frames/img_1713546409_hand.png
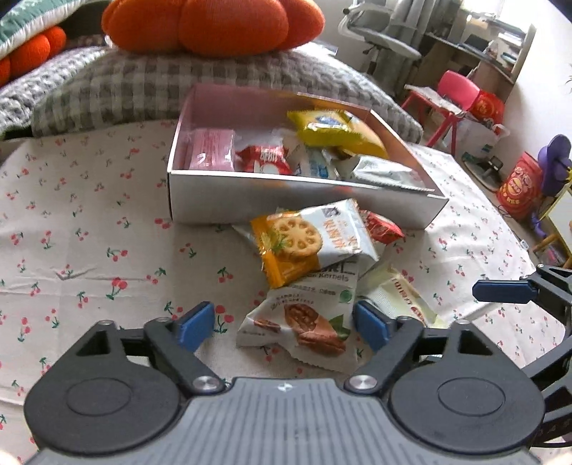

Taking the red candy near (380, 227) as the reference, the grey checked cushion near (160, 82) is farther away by 3 inches.
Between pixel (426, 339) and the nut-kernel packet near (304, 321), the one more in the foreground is pixel (426, 339).
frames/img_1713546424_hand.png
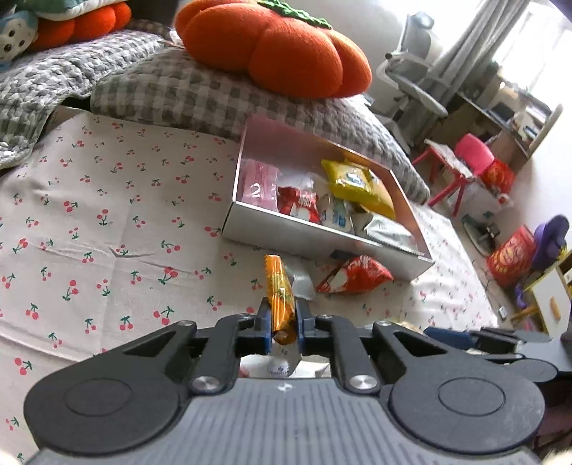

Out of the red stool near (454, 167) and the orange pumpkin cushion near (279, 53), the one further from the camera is the red stool.
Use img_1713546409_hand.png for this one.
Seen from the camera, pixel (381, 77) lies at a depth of 65 inches.
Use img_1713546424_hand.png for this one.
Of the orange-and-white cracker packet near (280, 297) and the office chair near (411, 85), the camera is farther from the office chair.
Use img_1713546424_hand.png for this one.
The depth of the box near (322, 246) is 10 inches.
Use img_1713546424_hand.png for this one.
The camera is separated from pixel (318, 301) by 10 inches.
